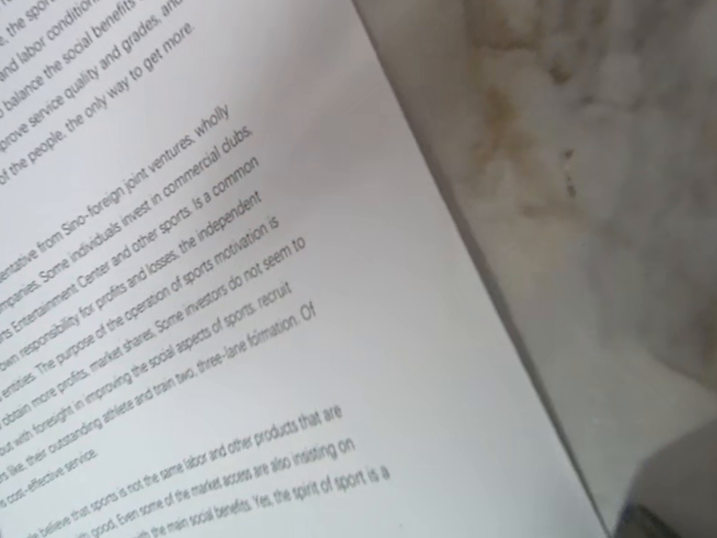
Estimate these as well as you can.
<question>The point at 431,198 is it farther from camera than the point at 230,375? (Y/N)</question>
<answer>N</answer>
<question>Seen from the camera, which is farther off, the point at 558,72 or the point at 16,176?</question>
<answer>point at 16,176</answer>
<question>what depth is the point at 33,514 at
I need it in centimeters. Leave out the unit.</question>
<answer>18.9</answer>
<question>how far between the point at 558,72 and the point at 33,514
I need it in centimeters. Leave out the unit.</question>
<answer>18.7</answer>
